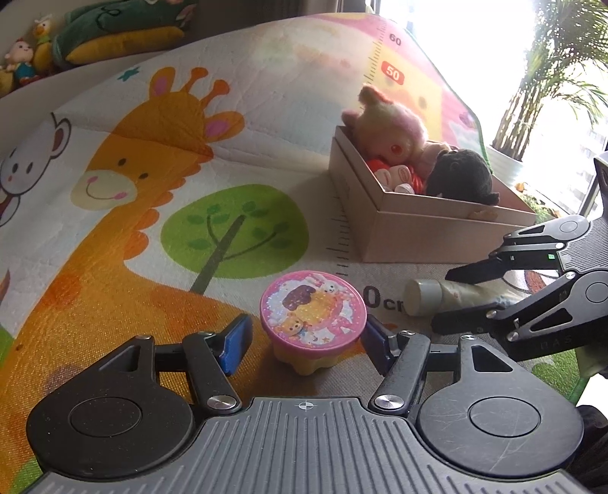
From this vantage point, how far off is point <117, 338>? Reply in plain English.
Roughly 15.0 centimetres.
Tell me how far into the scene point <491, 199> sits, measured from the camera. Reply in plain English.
I'd estimate 21.2 centimetres.
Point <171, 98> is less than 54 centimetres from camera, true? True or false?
True.
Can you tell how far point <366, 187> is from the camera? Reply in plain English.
23.6 centimetres.
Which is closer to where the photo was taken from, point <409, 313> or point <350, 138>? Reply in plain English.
That's point <409, 313>.
